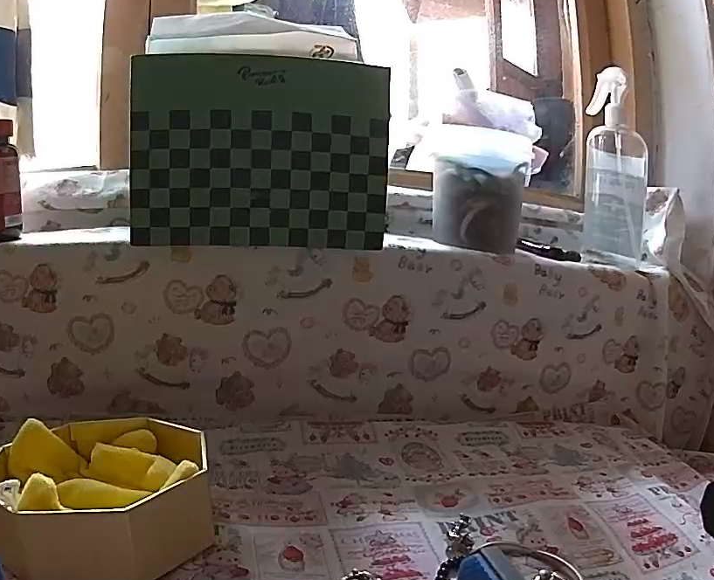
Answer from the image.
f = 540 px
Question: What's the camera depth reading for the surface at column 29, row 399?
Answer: Roughly 352 mm.

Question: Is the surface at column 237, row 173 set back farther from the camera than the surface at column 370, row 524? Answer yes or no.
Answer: yes

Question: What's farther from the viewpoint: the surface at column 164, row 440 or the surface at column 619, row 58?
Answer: The surface at column 619, row 58 is farther.

